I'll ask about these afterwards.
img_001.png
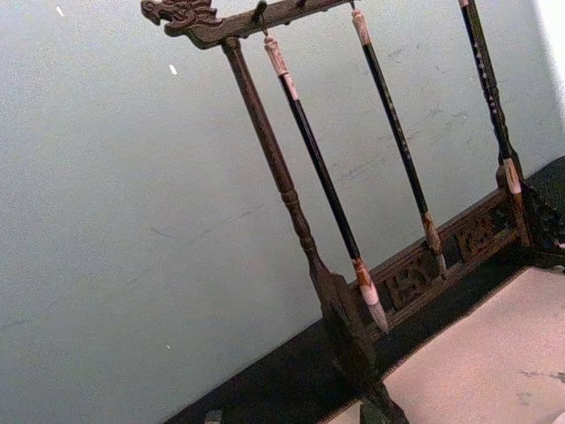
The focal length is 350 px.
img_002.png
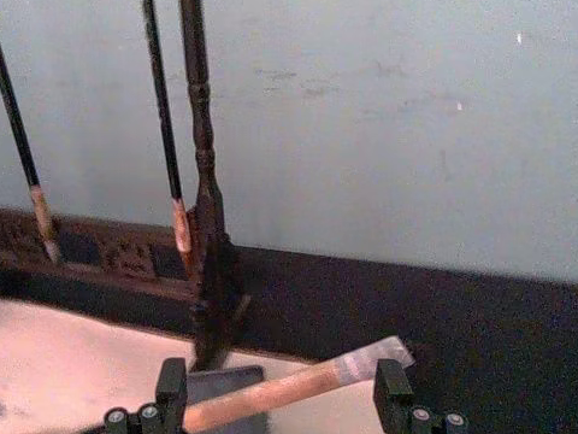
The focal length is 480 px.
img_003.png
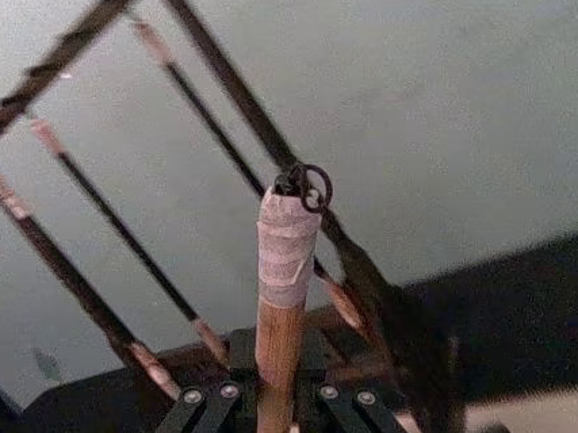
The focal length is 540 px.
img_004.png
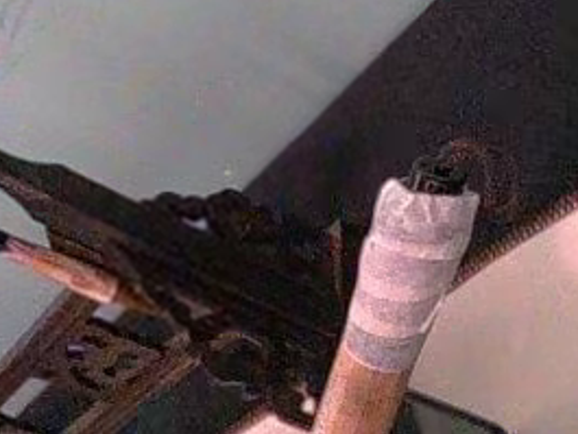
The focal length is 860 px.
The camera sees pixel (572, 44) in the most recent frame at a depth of 30 centimetres.
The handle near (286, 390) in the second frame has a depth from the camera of 22 centimetres.
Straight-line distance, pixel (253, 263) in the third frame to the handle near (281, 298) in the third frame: 46 centimetres.
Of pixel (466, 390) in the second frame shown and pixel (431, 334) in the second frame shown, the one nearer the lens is pixel (466, 390) in the second frame shown.
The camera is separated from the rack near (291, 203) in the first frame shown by 27 centimetres.
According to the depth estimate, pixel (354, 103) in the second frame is 42 centimetres from the camera.
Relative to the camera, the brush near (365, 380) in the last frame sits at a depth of 16 centimetres.
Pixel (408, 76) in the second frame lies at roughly 40 centimetres from the camera.
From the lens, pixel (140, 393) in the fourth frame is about 34 centimetres away.
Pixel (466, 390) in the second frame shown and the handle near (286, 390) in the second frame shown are 17 centimetres apart.
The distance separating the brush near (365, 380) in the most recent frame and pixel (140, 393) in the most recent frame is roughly 20 centimetres.
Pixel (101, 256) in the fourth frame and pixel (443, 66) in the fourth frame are 17 centimetres apart.
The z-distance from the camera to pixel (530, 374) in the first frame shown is 27 centimetres.
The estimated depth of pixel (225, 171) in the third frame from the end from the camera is 49 centimetres.
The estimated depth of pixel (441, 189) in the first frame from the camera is 49 centimetres.
